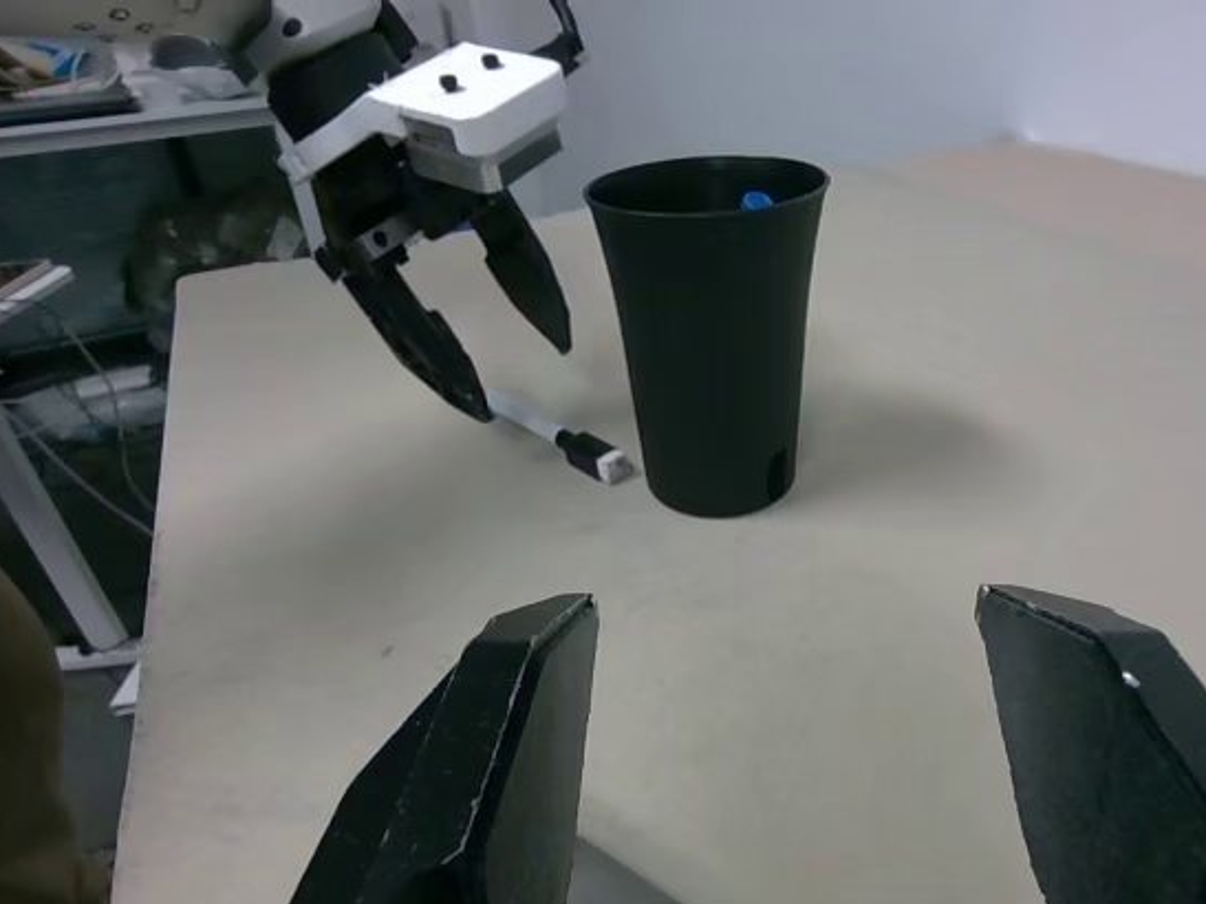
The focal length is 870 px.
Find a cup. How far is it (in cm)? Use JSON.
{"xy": [711, 329], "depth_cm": 26.2}
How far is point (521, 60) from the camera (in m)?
0.252
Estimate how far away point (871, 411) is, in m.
0.382
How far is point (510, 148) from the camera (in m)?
0.247
